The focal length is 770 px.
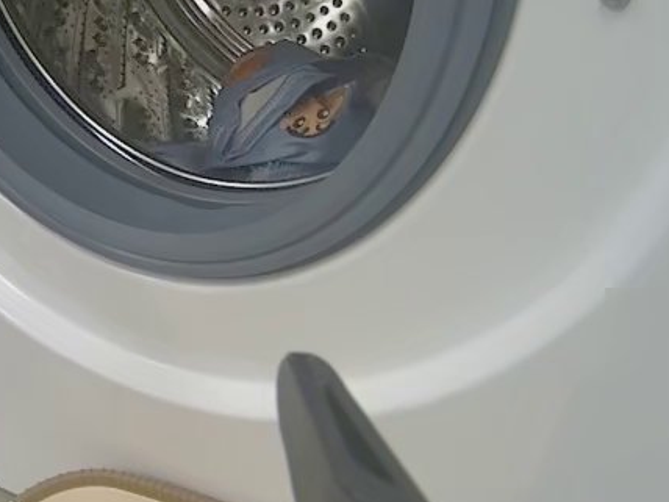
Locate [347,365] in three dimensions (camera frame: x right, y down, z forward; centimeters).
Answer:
(0.5, 5.6, 39.1)

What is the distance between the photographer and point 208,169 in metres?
0.538

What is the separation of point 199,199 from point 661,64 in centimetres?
22.1

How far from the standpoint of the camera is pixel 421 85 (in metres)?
0.300

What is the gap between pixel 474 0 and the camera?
0.280m

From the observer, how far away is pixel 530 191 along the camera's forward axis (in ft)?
1.022

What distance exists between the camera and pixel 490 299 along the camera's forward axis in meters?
0.340

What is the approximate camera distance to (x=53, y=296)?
455mm

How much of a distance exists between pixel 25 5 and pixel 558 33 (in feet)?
1.461

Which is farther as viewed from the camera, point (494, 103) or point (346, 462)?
point (494, 103)

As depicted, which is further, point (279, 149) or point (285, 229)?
point (279, 149)

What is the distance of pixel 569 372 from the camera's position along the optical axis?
32.5 cm

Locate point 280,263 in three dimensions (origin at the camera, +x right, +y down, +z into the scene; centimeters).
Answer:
(-2.6, 0.6, 37.3)

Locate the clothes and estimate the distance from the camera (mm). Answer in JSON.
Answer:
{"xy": [277, 125], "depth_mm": 517}

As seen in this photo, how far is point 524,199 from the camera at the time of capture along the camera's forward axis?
1.031 ft

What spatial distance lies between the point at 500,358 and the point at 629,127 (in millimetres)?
101

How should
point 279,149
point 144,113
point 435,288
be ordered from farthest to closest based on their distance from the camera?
point 144,113
point 279,149
point 435,288

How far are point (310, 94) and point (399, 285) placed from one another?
201 mm
